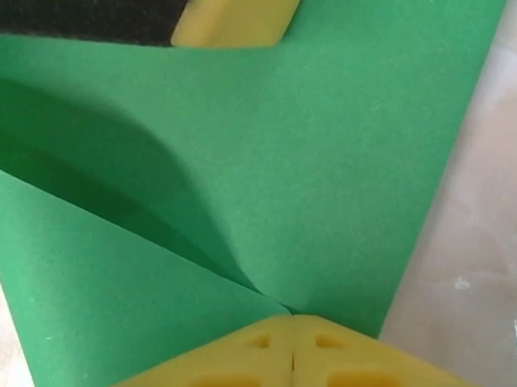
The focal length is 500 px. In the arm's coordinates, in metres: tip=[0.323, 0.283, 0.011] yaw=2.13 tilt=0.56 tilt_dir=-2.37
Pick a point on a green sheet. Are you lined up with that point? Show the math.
Green sheet: at (172, 198)
Going straight down, the gripper lands at: (298, 336)
Error right in the picture ≈ -0.026 m
Error up in the picture ≈ 0.027 m
Picture right, in the arm's axes = (cos(yaw), sin(yaw)) = (cos(2.13), sin(2.13)) = (-0.531, 0.848)
Picture up, in the arm's axes = (-sin(yaw), cos(yaw)) = (-0.848, -0.531)
Move = error right × picture right + error up × picture up = -0.026 × (-0.531, 0.848) + 0.027 × (-0.848, -0.531) = (-0.009, -0.036) m
New position = tip + move = (0.323, 0.283) + (-0.009, -0.036) = (0.314, 0.247) m
Distance to move = √((-0.009)² + (-0.036)²) = 0.037 m
Lined up (within 0.02 m)? 0.037 ≥ 0.02, so no
